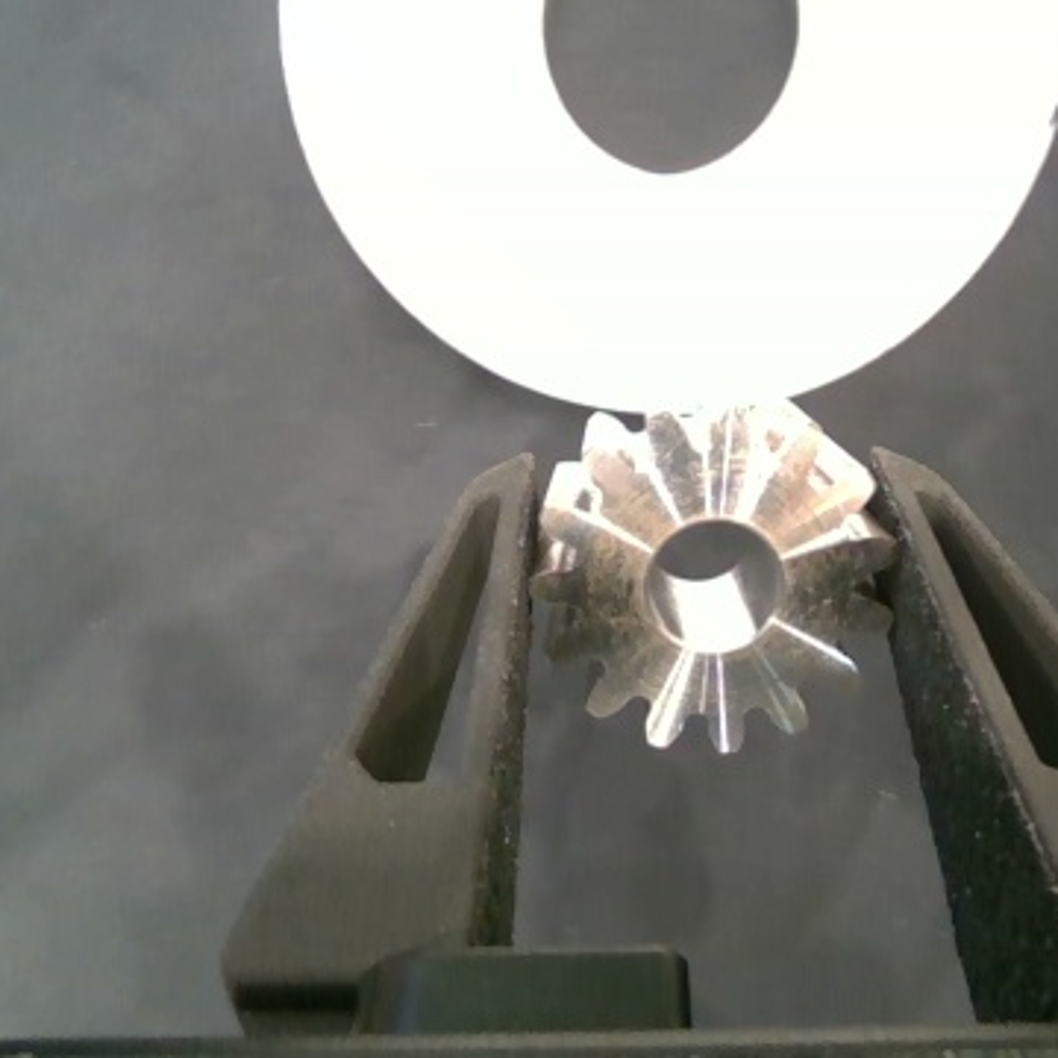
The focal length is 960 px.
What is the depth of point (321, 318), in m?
0.19
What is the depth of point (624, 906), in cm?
21.4
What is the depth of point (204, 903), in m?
0.22
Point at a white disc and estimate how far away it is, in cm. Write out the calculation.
Position in the image: (700, 289)
Edge pixels: (330, 205), (1018, 205)
Apparent size = 1018 - 330 = 688 px
Actual size: about 12.5 cm
Distance = focal length * actual size / apparent size = 960 * 12.5 / 688 = 17.4 cm
